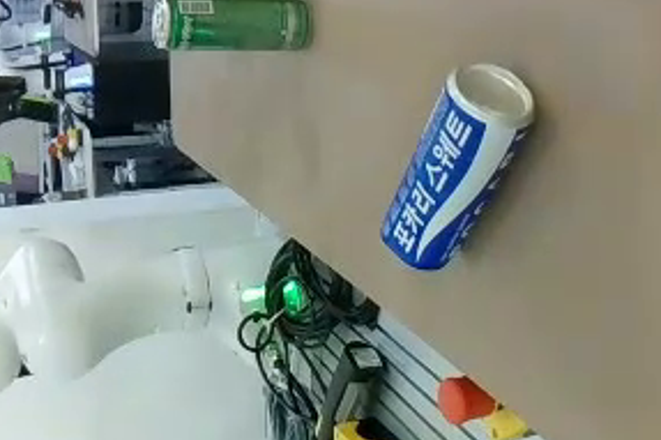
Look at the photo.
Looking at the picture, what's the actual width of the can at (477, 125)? 0.051 meters
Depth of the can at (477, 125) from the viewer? 0.433 meters
